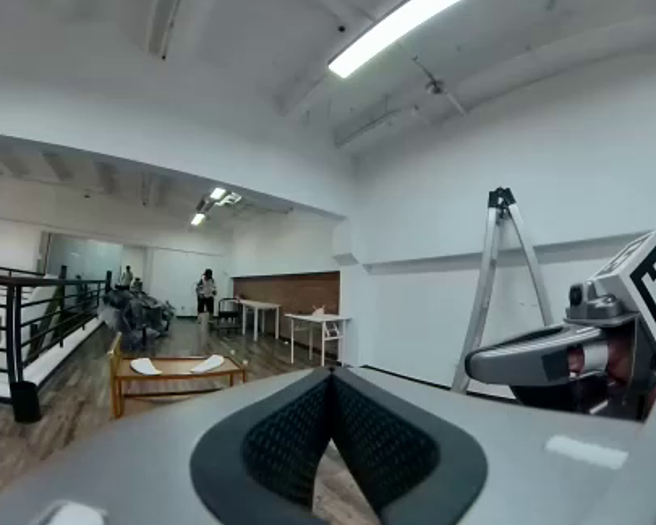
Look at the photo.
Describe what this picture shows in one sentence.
A wide-angle view over a grey surface shows a dark gripper in front, with a white-walled room behind it containing tables, a ladder, a black railing and part of a robotic device on the right.
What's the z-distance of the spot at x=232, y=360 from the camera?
4.5 feet.
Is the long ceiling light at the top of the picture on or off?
On
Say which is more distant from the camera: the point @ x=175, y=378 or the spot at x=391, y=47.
The spot at x=391, y=47.
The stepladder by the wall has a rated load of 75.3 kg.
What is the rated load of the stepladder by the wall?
The stepladder's rated load is 75.3 kg.
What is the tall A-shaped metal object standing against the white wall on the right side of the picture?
A stepladder
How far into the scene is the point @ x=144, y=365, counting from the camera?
3.3 feet.
